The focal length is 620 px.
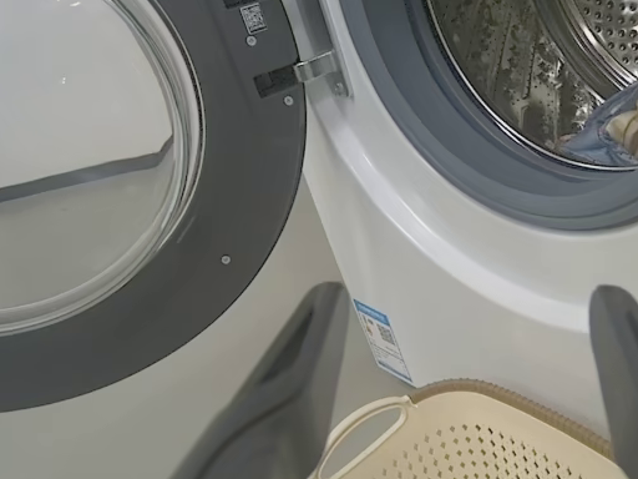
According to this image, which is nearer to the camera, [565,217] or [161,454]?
[565,217]

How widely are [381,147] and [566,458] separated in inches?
11.99

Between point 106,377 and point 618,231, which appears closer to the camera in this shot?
point 618,231

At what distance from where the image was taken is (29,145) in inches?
18.28

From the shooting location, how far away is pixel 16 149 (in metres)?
0.461

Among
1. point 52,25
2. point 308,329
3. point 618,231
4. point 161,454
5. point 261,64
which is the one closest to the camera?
point 308,329

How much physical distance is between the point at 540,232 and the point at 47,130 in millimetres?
359

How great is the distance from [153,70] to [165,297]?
0.187 meters

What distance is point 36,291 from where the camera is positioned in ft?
1.673

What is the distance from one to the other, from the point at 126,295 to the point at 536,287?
32.9cm

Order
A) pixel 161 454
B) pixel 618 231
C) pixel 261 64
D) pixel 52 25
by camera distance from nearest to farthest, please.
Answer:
pixel 618 231 < pixel 52 25 < pixel 261 64 < pixel 161 454

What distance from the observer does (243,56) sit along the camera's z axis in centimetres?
49.7

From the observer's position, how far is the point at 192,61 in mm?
480

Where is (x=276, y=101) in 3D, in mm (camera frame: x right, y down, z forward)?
(-36, -115, 519)

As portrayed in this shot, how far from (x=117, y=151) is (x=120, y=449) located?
0.502m

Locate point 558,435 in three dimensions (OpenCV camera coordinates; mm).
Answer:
(190, 159, 469)

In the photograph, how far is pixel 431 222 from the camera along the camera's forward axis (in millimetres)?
536

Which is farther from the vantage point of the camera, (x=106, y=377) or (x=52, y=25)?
(x=106, y=377)

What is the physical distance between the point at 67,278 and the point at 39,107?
13.4cm

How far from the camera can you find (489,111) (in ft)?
1.676

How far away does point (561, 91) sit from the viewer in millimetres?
581

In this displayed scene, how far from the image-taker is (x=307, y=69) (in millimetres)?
520

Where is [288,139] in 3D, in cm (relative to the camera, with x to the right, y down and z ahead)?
(-2.6, -8.6, 53.5)
